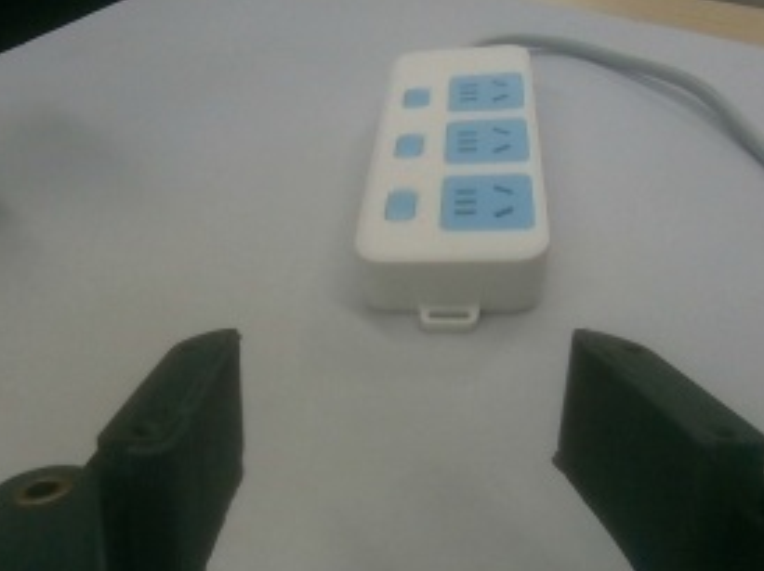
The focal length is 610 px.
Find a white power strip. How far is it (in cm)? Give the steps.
Pixel: (453, 238)
Opposite edges: (366, 189), (542, 189)
Size in pixels = 542 − 366 = 176 px
True size ≈ 6.9 cm
Depth = focal length × true size ÷ size in pixels = 610 × 6.9 ÷ 176 = 23.9 cm
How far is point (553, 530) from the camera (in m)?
0.177
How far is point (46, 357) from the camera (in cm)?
25.3
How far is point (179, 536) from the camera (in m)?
0.069
